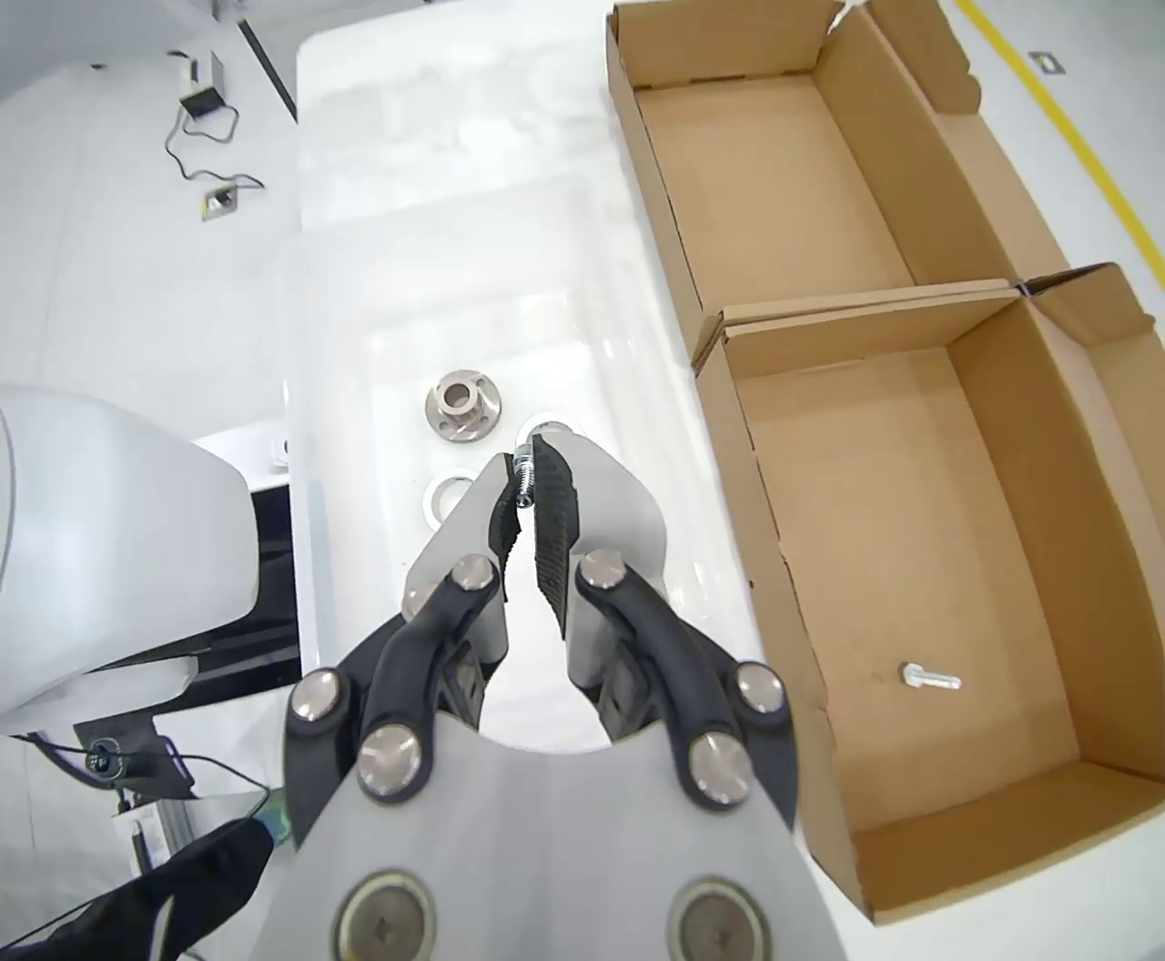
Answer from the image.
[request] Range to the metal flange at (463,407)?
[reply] About 30.5 centimeters from the camera.
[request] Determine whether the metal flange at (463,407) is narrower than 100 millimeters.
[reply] Yes.
